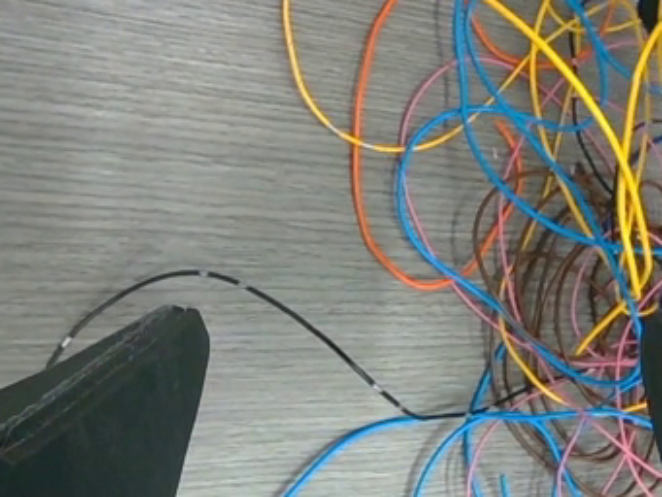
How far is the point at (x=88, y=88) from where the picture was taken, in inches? 9.1 inches.
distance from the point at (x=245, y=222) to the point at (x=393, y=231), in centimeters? 5.0 centimeters.
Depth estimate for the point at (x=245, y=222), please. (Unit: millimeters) 246 millimeters.
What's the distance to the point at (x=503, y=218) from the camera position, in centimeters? 27.3 centimeters.
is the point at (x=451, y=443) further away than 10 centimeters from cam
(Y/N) Y.
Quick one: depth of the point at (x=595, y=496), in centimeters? 28.3 centimeters.
